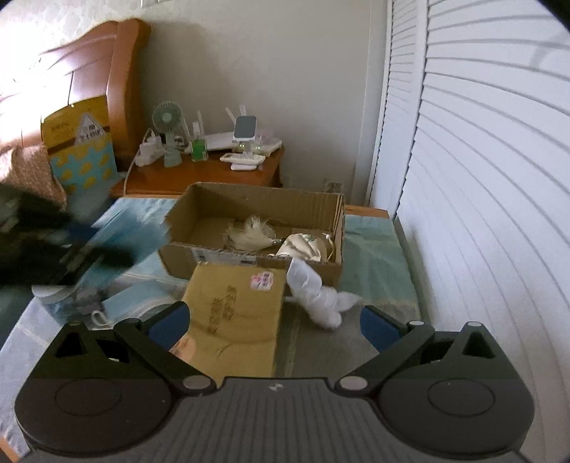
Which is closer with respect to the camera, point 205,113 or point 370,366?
point 370,366

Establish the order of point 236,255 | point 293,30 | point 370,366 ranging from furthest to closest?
point 293,30 → point 236,255 → point 370,366

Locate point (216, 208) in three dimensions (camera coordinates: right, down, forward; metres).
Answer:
(-0.093, -0.057, 0.407)

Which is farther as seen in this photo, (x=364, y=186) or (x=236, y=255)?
(x=364, y=186)

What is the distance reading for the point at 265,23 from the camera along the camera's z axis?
66.2 cm

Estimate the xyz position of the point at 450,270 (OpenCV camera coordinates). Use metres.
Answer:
(0.199, 0.029, 0.255)

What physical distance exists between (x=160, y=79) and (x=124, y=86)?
18.2 cm

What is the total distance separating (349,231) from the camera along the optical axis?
0.407 meters

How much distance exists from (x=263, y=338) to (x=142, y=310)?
0.467 ft

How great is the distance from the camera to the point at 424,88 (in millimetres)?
323

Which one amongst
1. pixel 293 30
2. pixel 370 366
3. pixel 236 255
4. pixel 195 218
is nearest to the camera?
pixel 370 366

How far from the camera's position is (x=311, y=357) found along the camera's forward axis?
24.6 centimetres

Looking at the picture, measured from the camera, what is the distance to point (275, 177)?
92.3 centimetres

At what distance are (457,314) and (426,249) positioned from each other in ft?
0.413

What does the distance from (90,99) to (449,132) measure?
948mm

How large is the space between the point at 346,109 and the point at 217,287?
32.34 inches

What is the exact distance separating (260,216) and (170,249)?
153 millimetres

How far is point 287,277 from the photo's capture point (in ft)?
0.884

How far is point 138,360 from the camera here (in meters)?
0.064

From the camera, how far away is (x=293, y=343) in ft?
0.851

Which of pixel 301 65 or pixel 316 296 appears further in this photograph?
pixel 301 65

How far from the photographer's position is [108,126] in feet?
2.350

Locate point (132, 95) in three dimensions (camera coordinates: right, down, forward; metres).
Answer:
(-0.505, -0.525, 0.729)
